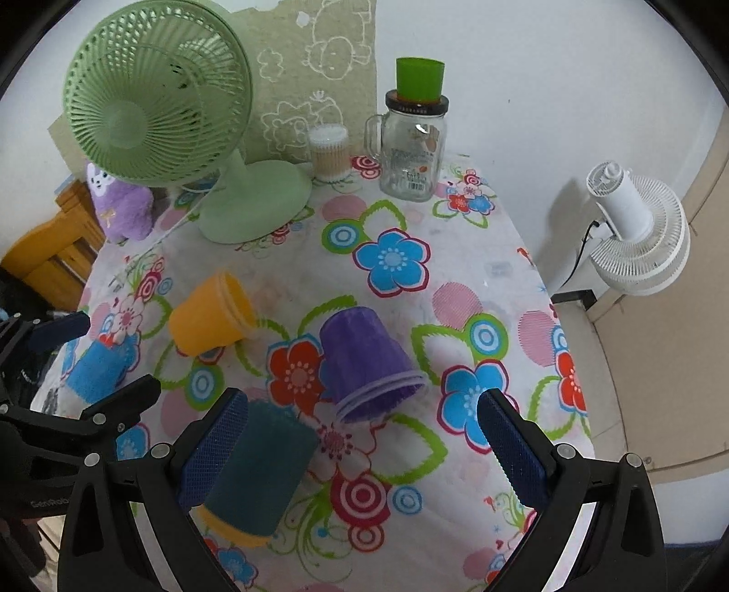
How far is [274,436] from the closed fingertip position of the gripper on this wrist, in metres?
0.090

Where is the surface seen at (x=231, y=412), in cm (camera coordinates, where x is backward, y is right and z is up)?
(-9.6, -5.1, -3.9)

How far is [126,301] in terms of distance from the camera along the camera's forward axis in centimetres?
29.8

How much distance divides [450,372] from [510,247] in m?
0.185

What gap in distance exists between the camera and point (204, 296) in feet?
0.711

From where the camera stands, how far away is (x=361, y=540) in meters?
0.175

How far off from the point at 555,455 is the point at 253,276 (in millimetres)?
315

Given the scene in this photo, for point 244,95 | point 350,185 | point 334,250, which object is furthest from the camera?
point 350,185

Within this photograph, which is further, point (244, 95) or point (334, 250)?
point (334, 250)

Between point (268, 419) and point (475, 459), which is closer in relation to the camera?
point (268, 419)

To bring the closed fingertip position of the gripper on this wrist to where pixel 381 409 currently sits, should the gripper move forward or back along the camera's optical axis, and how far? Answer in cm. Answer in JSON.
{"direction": "forward", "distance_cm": 9.6}

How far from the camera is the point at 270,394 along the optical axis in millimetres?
239

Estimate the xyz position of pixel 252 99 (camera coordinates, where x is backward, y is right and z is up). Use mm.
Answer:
(-168, -90, 174)

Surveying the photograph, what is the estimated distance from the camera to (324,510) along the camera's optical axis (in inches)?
7.42

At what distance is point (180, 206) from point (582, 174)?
2.780 feet

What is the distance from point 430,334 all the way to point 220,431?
8.35 inches

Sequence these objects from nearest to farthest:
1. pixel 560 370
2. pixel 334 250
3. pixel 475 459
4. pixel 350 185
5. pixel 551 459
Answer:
pixel 551 459
pixel 475 459
pixel 560 370
pixel 334 250
pixel 350 185

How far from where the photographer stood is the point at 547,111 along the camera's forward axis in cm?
33.0

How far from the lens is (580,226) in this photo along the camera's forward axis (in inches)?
23.68

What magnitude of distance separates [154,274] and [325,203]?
10.45 inches

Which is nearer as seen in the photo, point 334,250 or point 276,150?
point 334,250

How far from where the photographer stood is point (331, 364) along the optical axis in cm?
20.3

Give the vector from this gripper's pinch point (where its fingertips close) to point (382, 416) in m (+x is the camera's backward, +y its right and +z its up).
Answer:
(-0.098, 0.016, -0.053)

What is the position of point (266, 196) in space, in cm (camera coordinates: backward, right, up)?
(-34.1, -12.9, 15.6)

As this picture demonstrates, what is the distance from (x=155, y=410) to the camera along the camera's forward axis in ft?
0.749

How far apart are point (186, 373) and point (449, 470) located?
272 mm

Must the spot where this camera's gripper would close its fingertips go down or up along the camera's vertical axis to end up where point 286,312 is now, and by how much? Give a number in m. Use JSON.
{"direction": "up", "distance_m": 0.036}
